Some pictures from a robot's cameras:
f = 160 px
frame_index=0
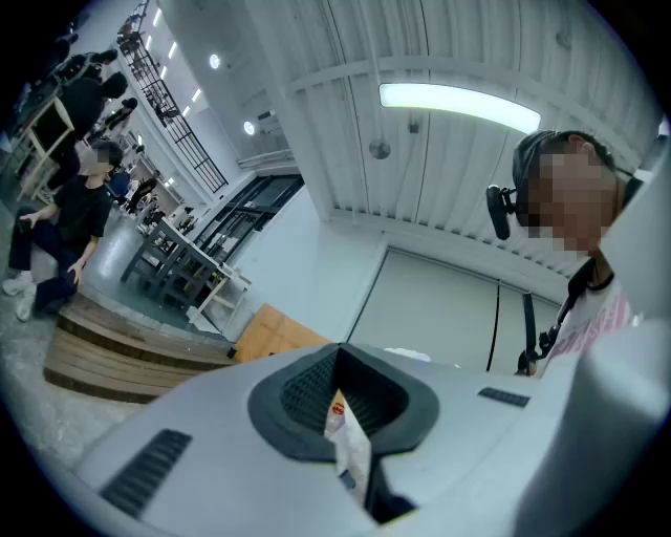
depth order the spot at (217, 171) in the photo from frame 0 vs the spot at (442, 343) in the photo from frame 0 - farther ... spot at (217, 171) in the photo from frame 0
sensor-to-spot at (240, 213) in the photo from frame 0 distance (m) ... 3.61
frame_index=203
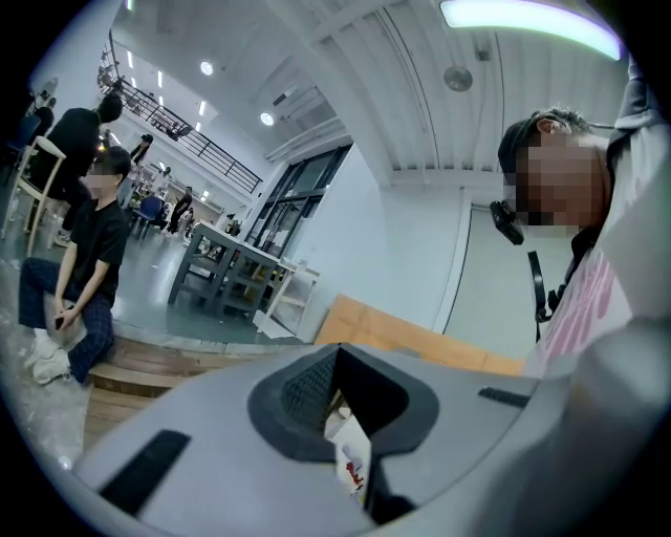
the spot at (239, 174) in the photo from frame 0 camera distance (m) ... 4.80
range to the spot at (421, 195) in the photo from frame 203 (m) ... 1.51
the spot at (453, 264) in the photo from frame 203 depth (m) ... 1.13
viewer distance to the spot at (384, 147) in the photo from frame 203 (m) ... 1.44
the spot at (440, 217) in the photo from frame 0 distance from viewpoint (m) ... 1.57
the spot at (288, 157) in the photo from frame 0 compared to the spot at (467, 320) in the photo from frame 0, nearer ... spot at (467, 320) in the photo from frame 0
